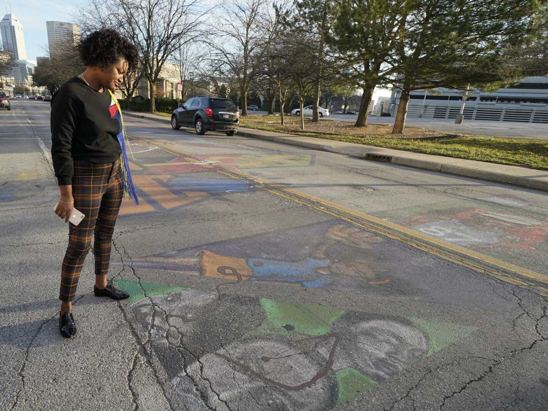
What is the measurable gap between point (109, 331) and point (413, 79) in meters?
17.3

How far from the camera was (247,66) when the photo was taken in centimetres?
2959

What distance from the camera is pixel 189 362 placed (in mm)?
2182

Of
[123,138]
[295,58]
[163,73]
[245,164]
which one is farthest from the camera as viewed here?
[163,73]

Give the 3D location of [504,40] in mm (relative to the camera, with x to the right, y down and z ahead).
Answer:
(9180, -6576, 14336)

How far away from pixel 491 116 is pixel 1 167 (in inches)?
2636

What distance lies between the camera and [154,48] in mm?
37253

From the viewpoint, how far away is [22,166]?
25.2 feet

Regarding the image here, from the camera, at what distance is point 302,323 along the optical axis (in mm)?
2660

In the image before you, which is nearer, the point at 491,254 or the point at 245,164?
the point at 491,254

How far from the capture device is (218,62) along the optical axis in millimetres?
33020

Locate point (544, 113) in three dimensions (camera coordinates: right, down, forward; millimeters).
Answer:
(40890, -13993, 54803)

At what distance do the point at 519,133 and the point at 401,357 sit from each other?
84.4 feet

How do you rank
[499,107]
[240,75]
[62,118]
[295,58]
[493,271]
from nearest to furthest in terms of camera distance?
[62,118] → [493,271] → [295,58] → [240,75] → [499,107]

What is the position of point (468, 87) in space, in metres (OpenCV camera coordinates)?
(9.89, -6.02, 18.24)

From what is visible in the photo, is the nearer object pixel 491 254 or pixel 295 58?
pixel 491 254

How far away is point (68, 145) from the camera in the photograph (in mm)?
2053

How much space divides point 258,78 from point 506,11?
1906 cm

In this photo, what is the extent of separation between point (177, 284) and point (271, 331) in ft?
3.38

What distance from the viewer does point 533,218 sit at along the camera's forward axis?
18.8 feet

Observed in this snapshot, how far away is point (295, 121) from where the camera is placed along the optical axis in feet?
97.2

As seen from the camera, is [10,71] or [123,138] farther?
[10,71]

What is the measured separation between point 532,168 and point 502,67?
4722mm
